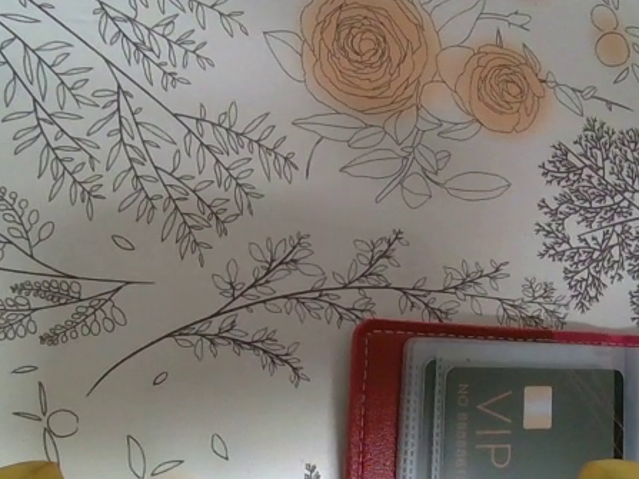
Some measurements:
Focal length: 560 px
Prompt: Could you check which is nearer to the camera, the surface at 553,162 or the surface at 295,386?
Response: The surface at 295,386.

Prompt: Estimate the real-world distance between the surface at 599,398 and the surface at 295,386.
Response: 0.084 metres.

Prompt: Which is farther away in this picture, the surface at 429,406 or the surface at 571,147?
Response: The surface at 571,147.

Prompt: How far do you reckon the surface at 63,275 is from the surface at 553,162?
Response: 0.138 metres.

Prompt: Relative to the camera, is the surface at 63,275 nearer than the surface at 439,43?
Response: Yes.

